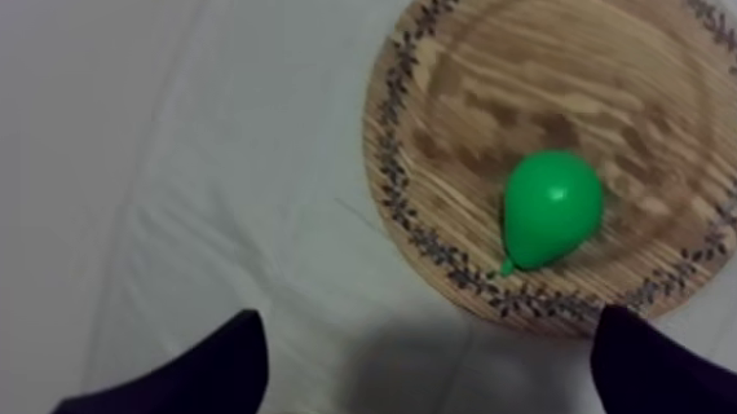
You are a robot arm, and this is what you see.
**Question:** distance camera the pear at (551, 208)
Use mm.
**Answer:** 330 mm

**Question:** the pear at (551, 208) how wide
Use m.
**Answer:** 0.073 m

